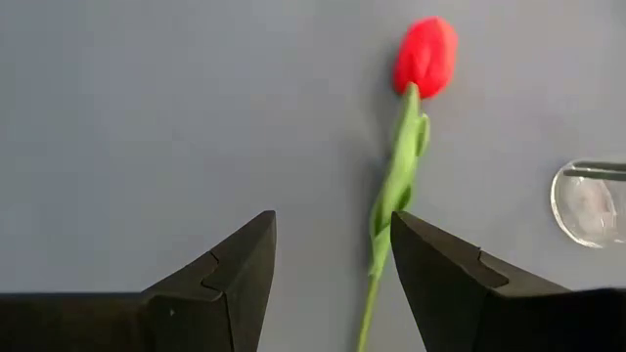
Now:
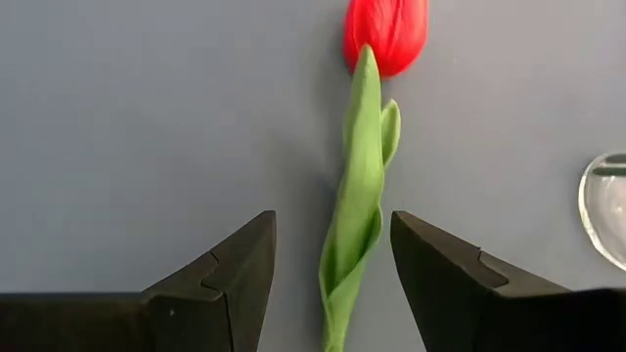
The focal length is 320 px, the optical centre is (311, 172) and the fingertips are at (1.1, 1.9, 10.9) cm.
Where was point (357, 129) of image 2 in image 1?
[400, 135]
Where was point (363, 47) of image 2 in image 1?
[409, 83]
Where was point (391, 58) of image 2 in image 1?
[427, 88]
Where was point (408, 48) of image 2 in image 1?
[439, 82]
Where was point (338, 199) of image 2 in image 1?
[384, 181]
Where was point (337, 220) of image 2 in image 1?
[382, 195]
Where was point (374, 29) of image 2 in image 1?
[416, 68]
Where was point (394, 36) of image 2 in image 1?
[430, 73]
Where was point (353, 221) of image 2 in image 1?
[393, 196]
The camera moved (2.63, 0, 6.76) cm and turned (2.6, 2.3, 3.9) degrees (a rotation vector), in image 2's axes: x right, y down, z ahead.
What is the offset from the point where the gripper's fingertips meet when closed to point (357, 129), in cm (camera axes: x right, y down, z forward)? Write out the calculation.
Match in image 1: (400, 135)
Lens distortion: small
With the camera's turn undone = (400, 135) rotated by (-2.6, -2.3, -3.9) degrees = (384, 145)
Shift in x = 384 - 357 = 27 px
Pixels from centre = 384 - 311 = 73 px
Depth = (focal length × move right - pixels from centre × move ahead) / shift = (320 × 2.63 - 73 × 6.76) / 27 = (841.6 - 493.48) / 27 = 348.12 / 27 = 12.9 cm
Right of the camera = (x - centre x) × depth / focal length = (357 - 311) × 12.9 / 320 = 1.9 cm
Down from the camera = (y - centre y) × depth / focal length = (129 - 172) × 12.9 / 320 = -1.7 cm
From the fingertips = (right, down, depth) - fingertips = (1.9, -1.7, 12.9) - (1.1, 1.9, 10.9) = (0.8, -3.6, 2.0) cm
If I closed now, would that point be between the fingertips? no
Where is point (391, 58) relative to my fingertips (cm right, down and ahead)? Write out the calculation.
Match in image 1: (427, 88)
Lens distortion: small
With the camera's turn undone = (427, 88) rotated by (-2.6, -2.3, -3.9) degrees = (406, 97)
Shift in y = 97 - 58 = 39 px
Pixels from centre = 97 - 172 = -75 px
Depth = (focal length × move down - pixels from centre × move ahead) / shift = (320 × 0 - (-75) × 6.76) / 39 = (0 - (-507)) / 39 = 507 / 39 = 13.0 cm
Right of the camera = (x - centre x) × depth / focal length = (391 - 311) × 13.0 / 320 = 3.2 cm
Down from the camera = (y - centre y) × depth / focal length = (58 - 172) × 13.0 / 320 = -4.6 cm
From the fingertips = (right, down, depth) - fingertips = (3.2, -4.6, 13.0) - (1.1, 1.9, 10.9) = (2.1, -6.5, 2.1) cm
If I closed now, would that point be between the fingertips? no
